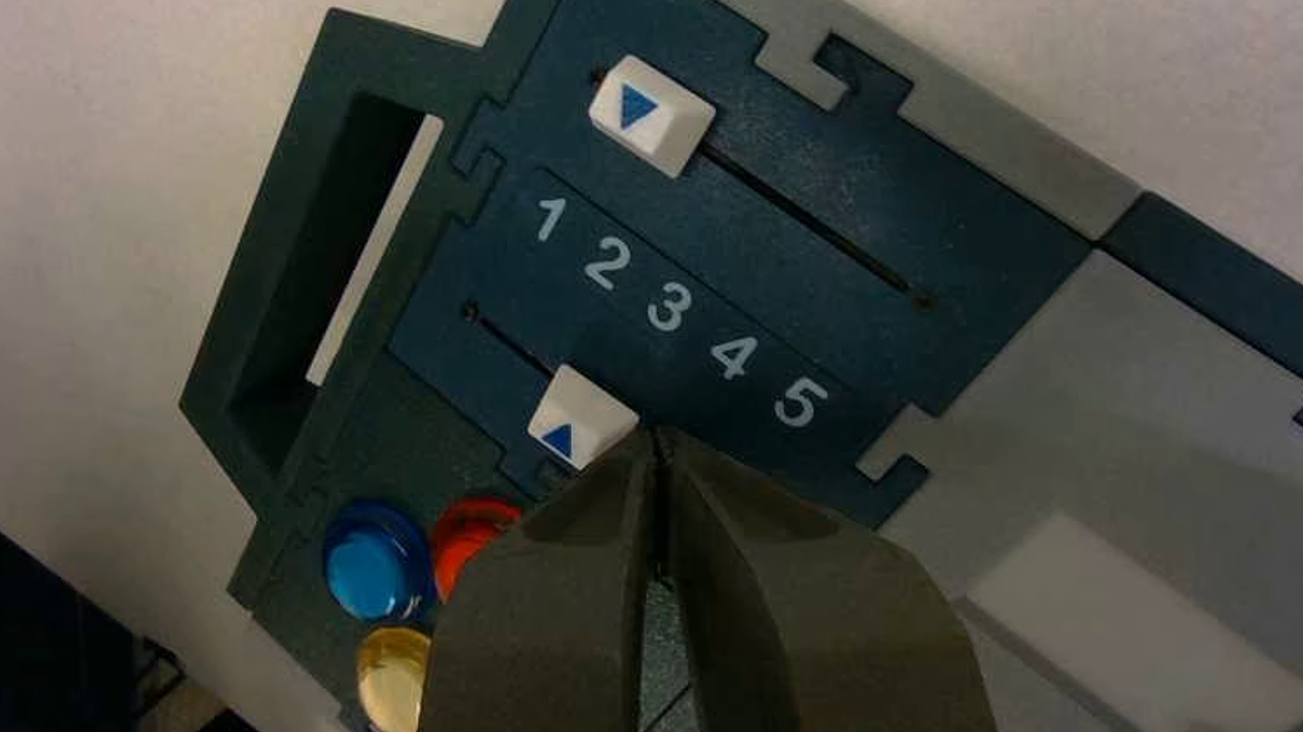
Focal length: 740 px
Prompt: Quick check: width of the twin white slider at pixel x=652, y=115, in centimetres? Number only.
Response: 2.0

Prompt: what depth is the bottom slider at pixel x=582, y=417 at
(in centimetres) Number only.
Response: 14.6

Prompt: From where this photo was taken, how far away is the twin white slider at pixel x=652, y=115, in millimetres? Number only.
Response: 122

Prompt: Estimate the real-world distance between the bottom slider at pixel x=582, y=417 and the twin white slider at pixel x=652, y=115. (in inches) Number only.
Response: 2.3

